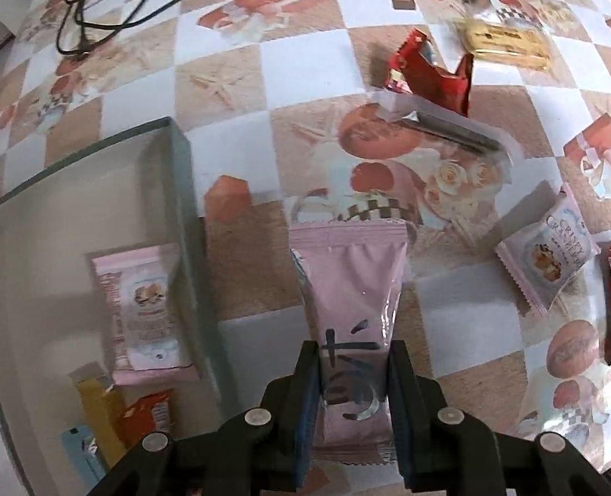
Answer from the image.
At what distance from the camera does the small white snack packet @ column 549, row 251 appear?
6.7 in

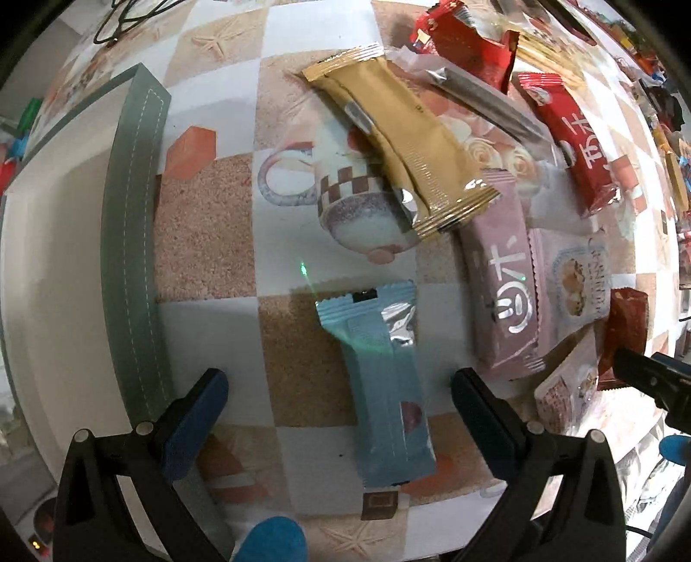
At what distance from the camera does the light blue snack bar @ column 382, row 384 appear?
3.4 in

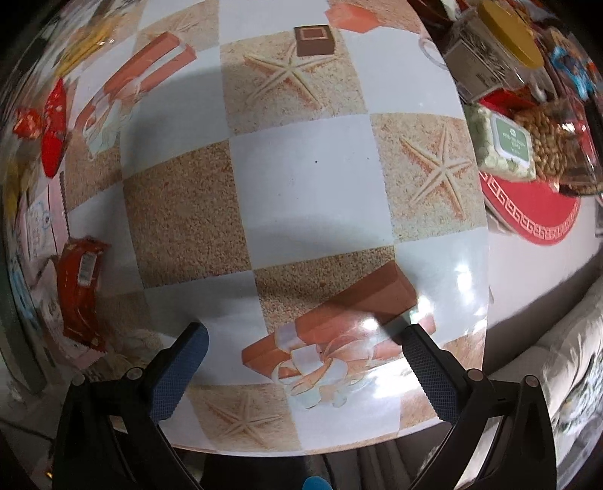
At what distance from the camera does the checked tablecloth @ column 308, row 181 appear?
4.1 in

